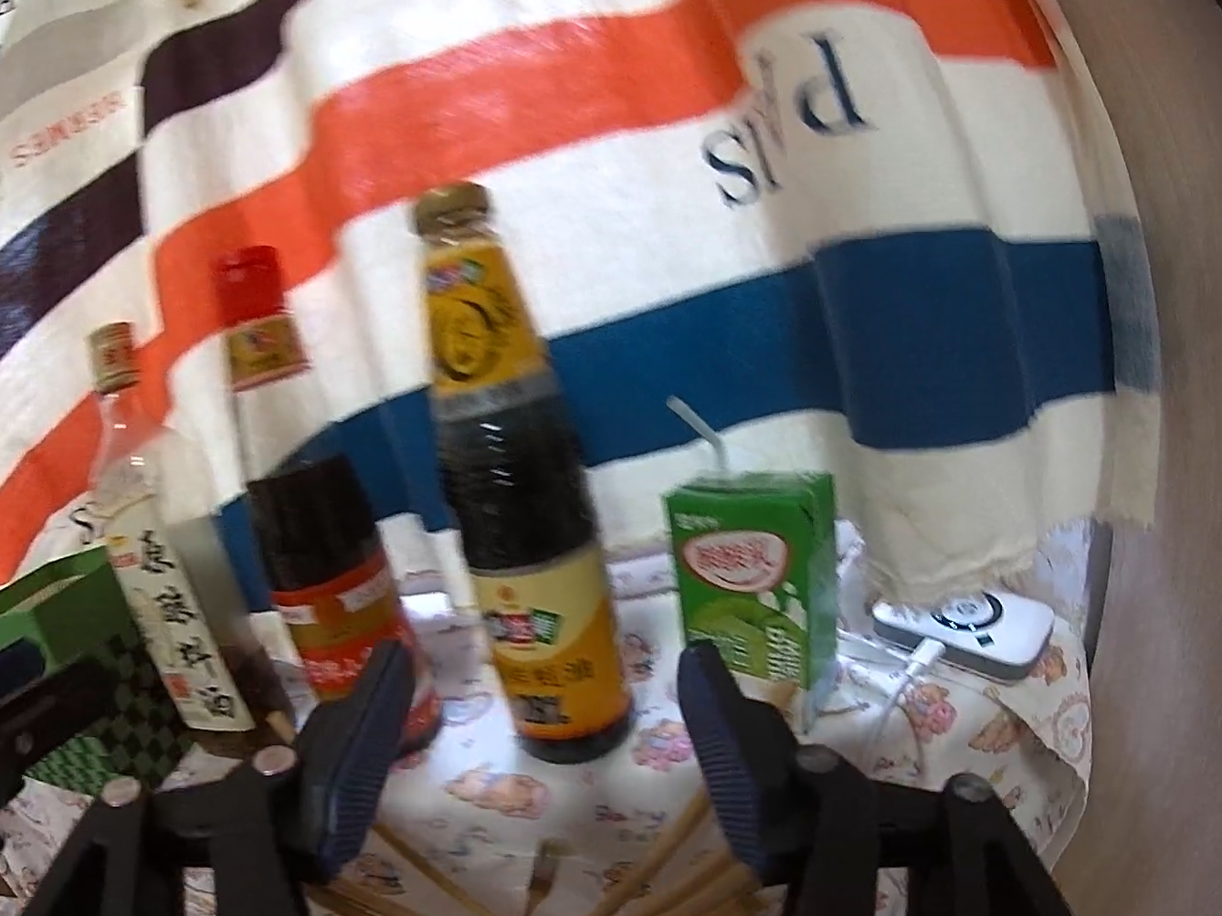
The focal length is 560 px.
Question: If this photo were mirrored left to right, would the white power bank end up on the left half?
Answer: Yes

Question: If the robot turns its camera a little to the left, does the white power bank move toward the middle of the view?
Answer: No

